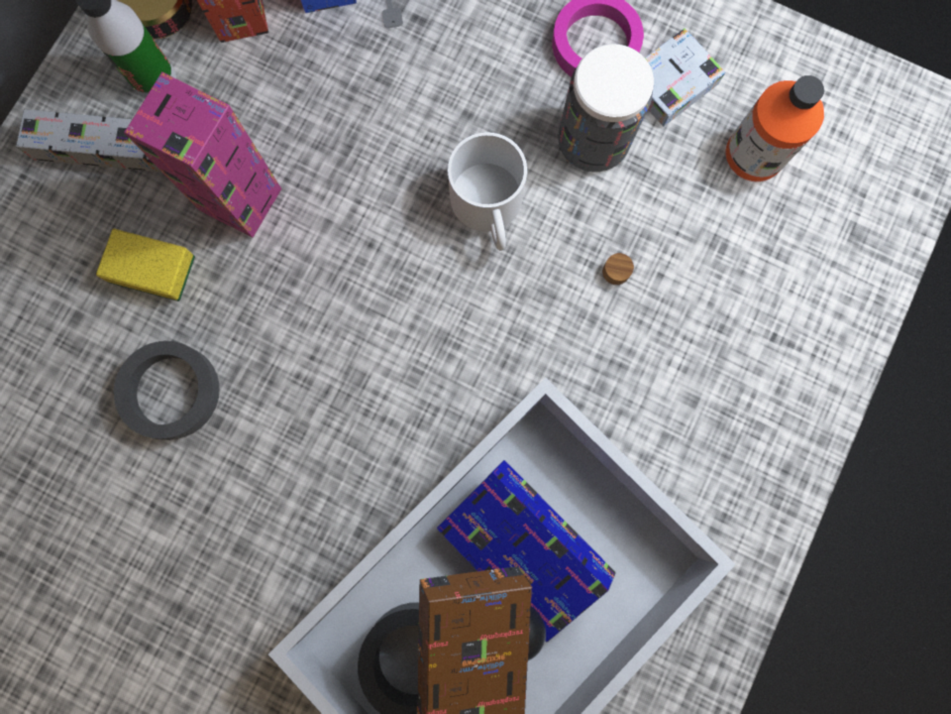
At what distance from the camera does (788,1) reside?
198.9 cm

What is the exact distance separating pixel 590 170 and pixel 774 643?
1290 mm

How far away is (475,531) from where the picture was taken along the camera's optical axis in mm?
793

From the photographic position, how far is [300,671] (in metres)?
0.75

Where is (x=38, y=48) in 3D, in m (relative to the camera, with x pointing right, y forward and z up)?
(-0.606, 1.085, 0.427)

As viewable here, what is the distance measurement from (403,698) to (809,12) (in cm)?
193.6

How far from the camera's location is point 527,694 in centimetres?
81.3

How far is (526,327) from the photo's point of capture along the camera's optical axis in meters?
0.88

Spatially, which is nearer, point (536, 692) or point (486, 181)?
point (536, 692)

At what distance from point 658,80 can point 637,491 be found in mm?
468

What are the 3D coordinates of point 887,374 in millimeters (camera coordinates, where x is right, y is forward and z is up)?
(960, 1828, -40)

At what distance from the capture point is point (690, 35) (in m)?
0.91

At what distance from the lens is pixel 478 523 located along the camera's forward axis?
0.79 metres

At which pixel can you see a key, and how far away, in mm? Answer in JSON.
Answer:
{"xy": [391, 16], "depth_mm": 943}

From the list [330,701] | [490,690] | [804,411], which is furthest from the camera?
[804,411]

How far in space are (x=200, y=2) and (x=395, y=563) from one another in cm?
64.8

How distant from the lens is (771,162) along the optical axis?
2.817 ft

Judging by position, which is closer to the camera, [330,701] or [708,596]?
[330,701]
